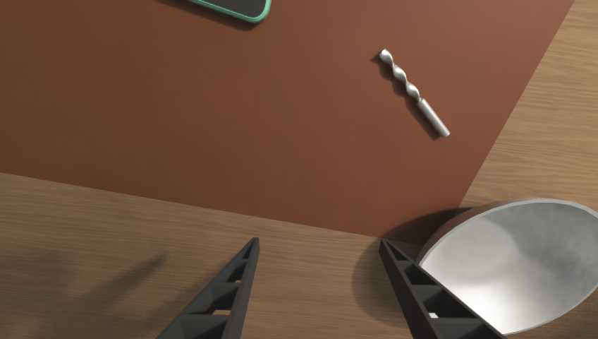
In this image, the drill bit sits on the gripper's right.
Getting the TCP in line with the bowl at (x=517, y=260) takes 21.3 centimeters right and 9.1 centimeters down.
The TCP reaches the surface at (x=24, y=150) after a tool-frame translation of 25.7 centimeters left, 2.3 centimeters up and 9.3 centimeters forward.
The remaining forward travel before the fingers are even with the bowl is 8.6 centimeters.
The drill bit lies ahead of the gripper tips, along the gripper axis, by 8.3 centimeters.
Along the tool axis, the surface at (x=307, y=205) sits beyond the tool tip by 9.2 centimeters.
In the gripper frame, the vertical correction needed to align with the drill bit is 7.1 centimeters up.
